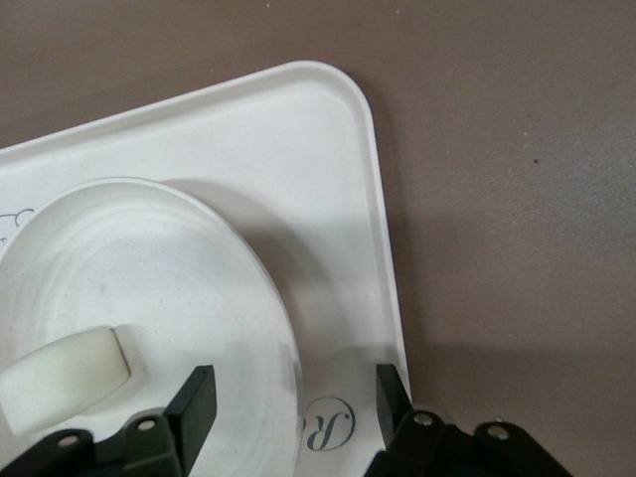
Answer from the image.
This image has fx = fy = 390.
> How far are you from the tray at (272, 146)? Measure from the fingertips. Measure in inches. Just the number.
4
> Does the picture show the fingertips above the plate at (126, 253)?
no
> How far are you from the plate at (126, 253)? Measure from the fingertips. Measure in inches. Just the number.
5
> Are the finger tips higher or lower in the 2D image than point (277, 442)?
higher
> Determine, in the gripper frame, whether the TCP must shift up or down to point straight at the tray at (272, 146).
up
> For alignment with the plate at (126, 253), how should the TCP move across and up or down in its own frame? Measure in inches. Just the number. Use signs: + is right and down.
[-4, -2]
